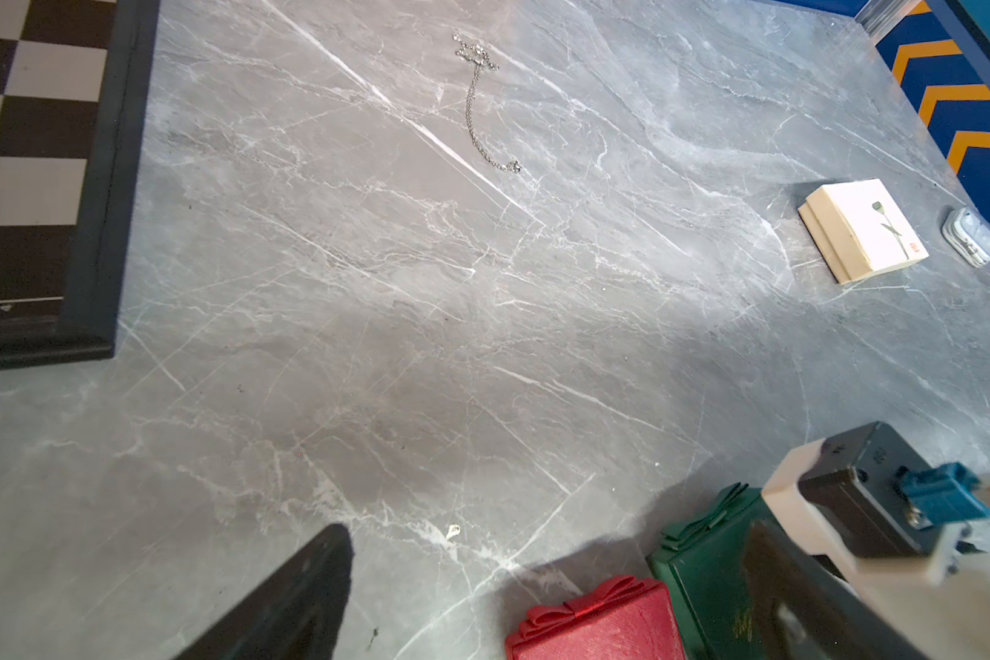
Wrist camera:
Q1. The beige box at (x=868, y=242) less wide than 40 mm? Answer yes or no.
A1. No

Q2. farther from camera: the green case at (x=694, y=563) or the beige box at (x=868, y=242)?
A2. The beige box is the more distant one.

